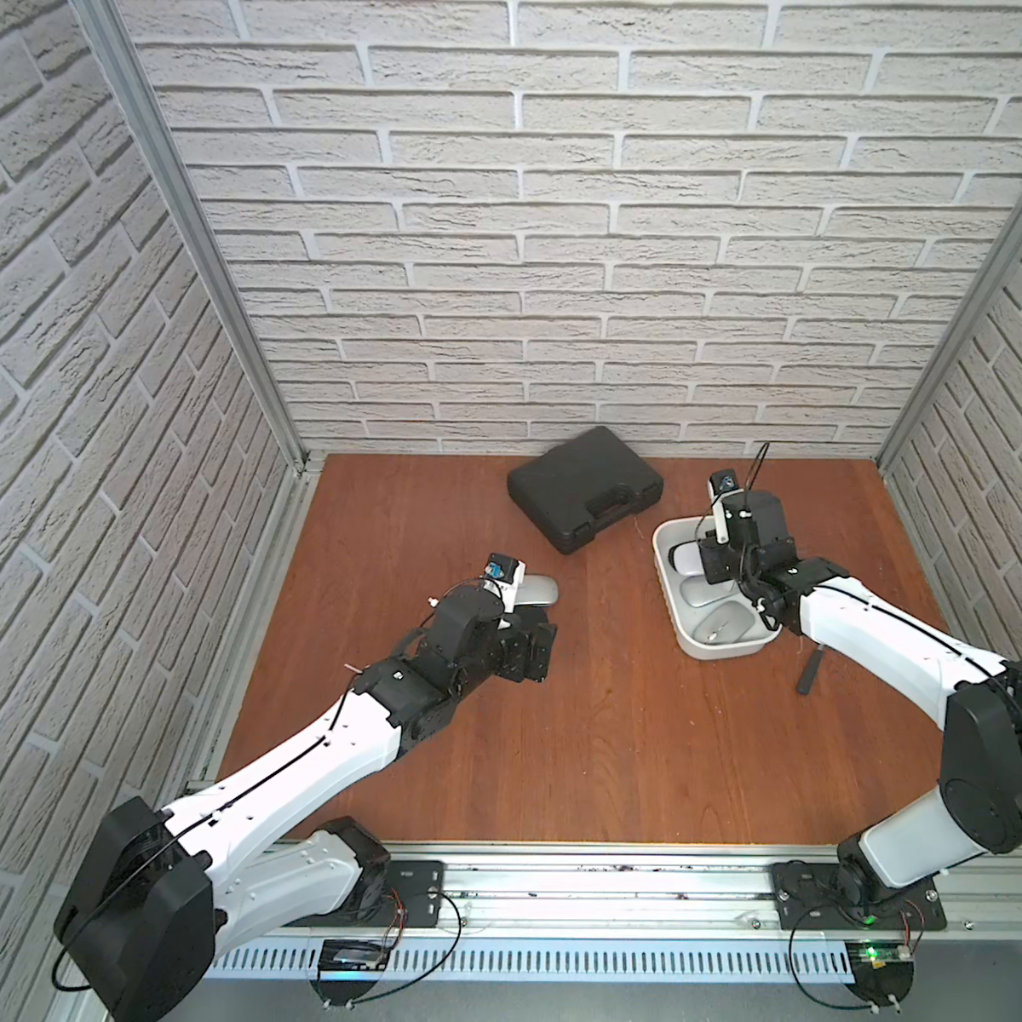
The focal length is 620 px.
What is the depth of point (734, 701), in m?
0.917
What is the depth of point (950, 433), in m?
1.078
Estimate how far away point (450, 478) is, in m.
1.200
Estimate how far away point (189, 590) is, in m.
0.916
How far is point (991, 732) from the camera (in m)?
0.446
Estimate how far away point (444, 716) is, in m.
0.598
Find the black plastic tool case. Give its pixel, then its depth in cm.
(573, 488), 111.7 cm
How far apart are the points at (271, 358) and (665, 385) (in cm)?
71.0
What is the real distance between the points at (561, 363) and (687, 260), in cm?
27.5
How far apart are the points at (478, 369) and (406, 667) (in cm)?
65.0
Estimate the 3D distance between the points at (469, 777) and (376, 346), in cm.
72.0
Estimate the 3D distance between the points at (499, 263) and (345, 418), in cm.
45.3
